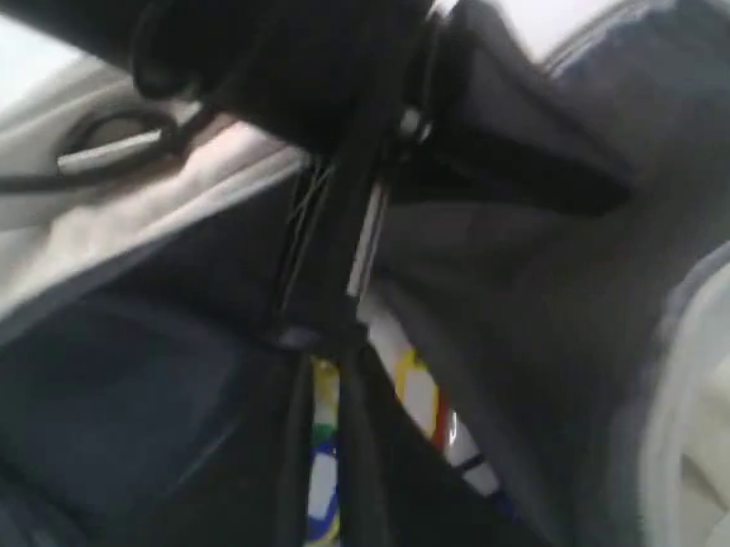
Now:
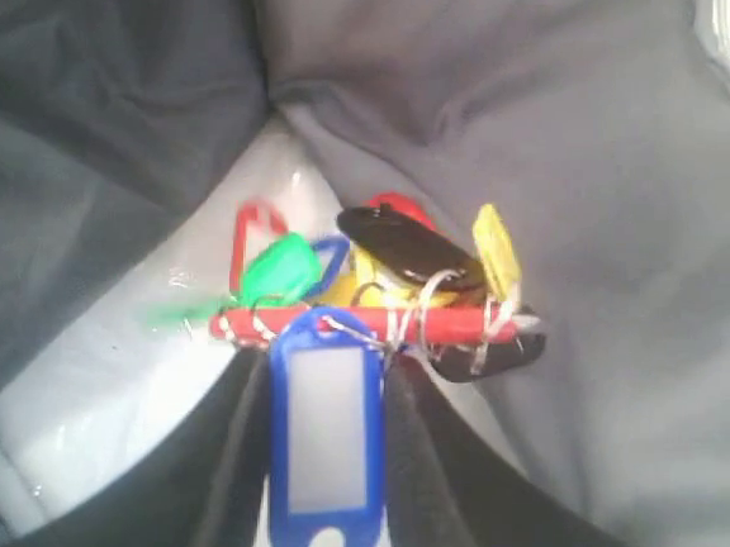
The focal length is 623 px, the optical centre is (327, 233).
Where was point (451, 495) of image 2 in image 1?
on the gripper
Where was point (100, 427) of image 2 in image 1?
hidden
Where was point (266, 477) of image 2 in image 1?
on the gripper
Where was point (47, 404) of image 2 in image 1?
hidden
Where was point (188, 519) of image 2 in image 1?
on the gripper
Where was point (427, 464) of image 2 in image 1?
on the gripper
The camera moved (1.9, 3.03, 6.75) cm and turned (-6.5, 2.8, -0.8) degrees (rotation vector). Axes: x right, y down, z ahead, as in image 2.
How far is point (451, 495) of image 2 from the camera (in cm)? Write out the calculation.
Same point in image 1: it moves with the camera, so can't triangulate
Estimated depth ≈ 6.7 cm
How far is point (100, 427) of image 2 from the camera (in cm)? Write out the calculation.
Same point in image 1: hidden, so can't triangulate
Estimated depth ≈ 23.6 cm
